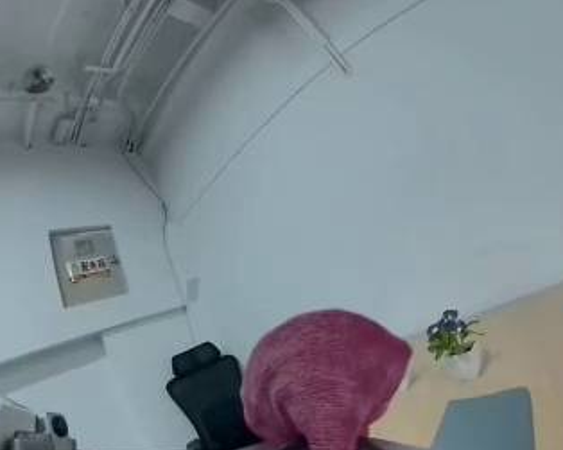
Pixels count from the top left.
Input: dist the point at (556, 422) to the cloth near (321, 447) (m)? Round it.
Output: 0.41
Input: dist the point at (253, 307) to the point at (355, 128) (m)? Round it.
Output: 1.27
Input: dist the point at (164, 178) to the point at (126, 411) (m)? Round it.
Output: 1.95
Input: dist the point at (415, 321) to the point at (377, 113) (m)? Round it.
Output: 1.00
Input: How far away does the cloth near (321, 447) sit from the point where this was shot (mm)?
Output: 73
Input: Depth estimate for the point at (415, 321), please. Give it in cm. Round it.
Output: 107
